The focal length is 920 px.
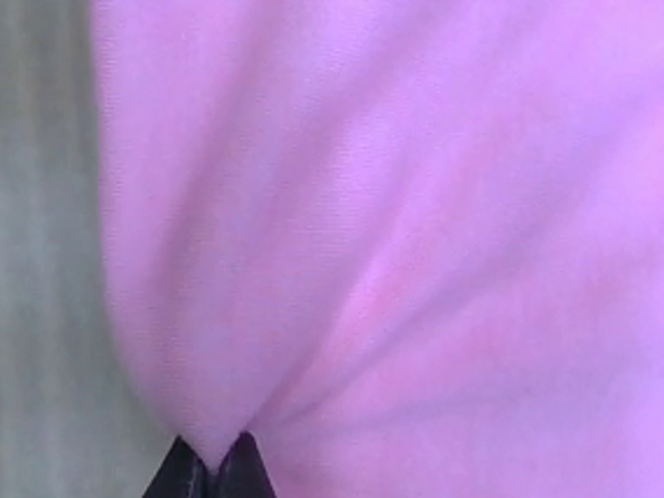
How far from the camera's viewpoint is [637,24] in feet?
0.539

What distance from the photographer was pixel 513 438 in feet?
0.572

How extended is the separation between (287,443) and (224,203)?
0.046 metres

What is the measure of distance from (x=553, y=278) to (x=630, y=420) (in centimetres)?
3.2

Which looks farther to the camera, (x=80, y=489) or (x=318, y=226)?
(x=80, y=489)

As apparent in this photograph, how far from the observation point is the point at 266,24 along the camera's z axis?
15.6 cm

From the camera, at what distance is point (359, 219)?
162 mm

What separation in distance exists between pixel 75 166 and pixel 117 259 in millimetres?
22

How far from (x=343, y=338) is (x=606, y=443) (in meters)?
0.055

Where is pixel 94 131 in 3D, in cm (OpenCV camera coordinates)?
(-4.4, -2.2, 17.0)

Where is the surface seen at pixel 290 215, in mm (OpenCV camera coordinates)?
(-7, -6, 160)

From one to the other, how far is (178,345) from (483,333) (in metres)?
0.056

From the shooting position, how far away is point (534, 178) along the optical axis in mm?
167

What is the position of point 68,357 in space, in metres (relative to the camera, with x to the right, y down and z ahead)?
(-0.052, 0.022, 0.177)

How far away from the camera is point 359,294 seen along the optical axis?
166 mm

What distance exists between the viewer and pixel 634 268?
171 millimetres

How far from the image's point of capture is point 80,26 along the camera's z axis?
166mm

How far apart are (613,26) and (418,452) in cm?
8.3

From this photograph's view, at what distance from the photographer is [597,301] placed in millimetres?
172
